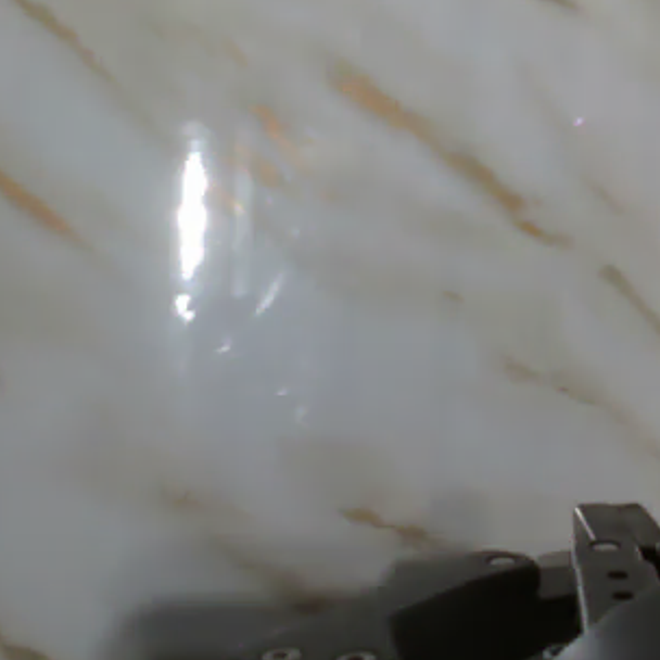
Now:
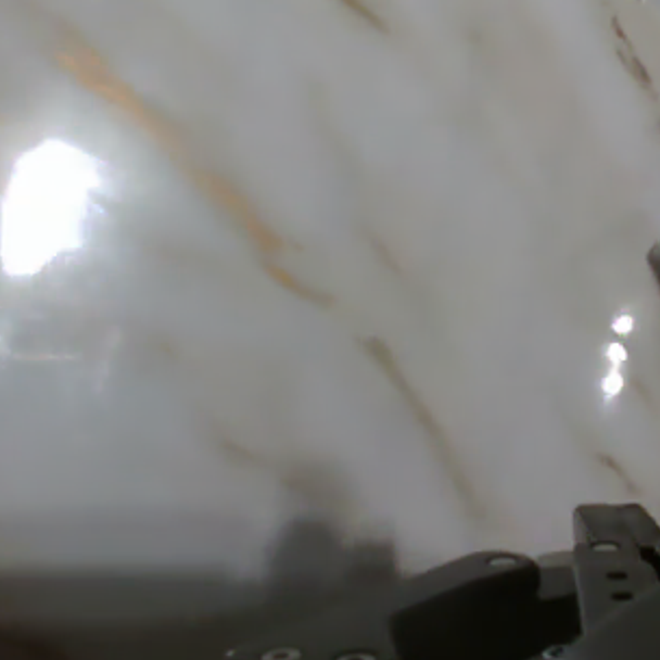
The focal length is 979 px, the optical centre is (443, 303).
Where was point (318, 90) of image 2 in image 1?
[531, 72]
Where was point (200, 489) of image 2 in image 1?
[495, 403]
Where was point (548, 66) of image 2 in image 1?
out of view
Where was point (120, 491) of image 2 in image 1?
[437, 411]
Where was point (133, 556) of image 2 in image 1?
[455, 459]
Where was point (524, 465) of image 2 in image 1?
out of view
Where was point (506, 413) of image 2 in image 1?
out of view
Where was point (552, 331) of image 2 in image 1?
out of view
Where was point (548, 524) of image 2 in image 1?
out of view
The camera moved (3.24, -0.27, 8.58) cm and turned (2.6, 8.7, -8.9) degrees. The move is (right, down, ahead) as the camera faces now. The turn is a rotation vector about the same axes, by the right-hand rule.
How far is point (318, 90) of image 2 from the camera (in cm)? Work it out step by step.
Same point in image 1: (531, 72)
Lens distortion: small
With the camera's turn undone = (531, 72) rotated by (-2.6, -8.7, 8.9) degrees = (413, 124)
Parallax in x = 413 - 318 = 95 px
Pixels from centre = 413 - 443 = -30 px
Depth = (focal length * move right - pixels from centre * move ahead) / parallax = (979 * 3.24 - (-30) * 8.58) / 95 = (3171.96 - (-257.4)) / 95 = 3429.36 / 95 = 36.1 cm
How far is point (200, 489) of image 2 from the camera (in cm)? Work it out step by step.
Same point in image 1: (495, 403)
Lens distortion: small
With the camera's turn undone = (495, 403) rotated by (-2.6, -8.7, 8.9) degrees = (327, 444)
Parallax in x = 327 - 200 = 127 px
Pixels from centre = 327 - 443 = -116 px
Depth = (focal length * move right - pixels from centre * move ahead) / parallax = (979 * 3.24 - (-116) * 8.58) / 127 = (3171.96 - (-995.28)) / 127 = 4167.24 / 127 = 32.8 cm
